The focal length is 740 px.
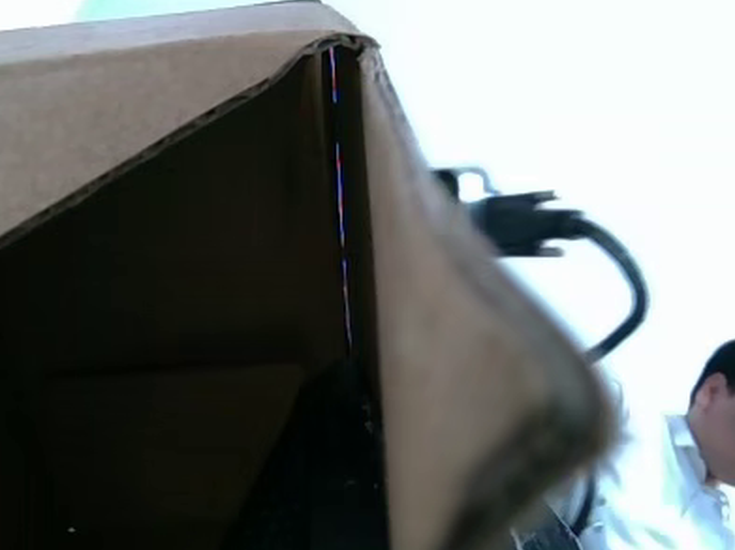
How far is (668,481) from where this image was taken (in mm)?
1005

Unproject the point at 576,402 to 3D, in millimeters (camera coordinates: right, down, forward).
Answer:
(13, 8, 48)

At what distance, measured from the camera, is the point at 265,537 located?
63 mm

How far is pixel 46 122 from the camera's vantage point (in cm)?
5.3

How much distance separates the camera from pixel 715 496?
1.040 m

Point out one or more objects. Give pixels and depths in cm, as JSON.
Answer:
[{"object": "box", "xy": [74, 154], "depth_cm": 5.3}]

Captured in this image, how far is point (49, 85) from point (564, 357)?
4.2cm

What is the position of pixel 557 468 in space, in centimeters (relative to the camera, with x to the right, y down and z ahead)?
(1.2, 1.3, 4.9)

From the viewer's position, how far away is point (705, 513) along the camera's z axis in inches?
39.78

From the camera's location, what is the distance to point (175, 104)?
0.056 m

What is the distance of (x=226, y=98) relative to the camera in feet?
0.184

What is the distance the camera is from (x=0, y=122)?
0.053 m
